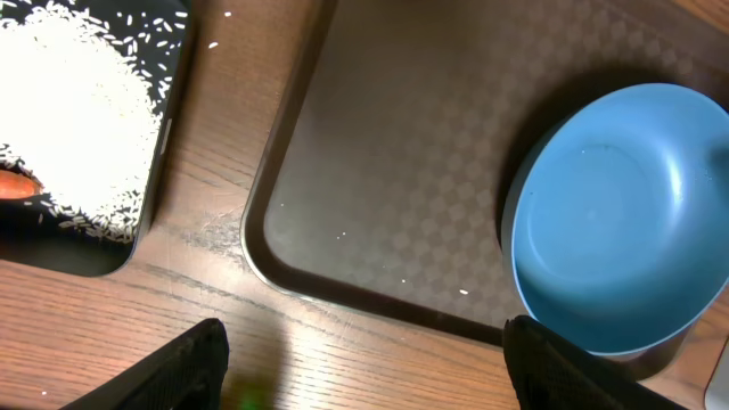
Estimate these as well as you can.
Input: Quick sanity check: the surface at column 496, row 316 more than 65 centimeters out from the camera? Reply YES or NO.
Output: NO.
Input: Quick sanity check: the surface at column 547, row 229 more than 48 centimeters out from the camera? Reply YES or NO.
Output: NO.
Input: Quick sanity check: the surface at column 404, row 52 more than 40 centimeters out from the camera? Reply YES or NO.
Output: NO.
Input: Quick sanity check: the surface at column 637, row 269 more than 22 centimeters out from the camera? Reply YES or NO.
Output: YES.
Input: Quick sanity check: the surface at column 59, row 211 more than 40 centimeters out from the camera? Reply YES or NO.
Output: NO.
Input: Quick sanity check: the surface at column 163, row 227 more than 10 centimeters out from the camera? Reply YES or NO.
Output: YES.
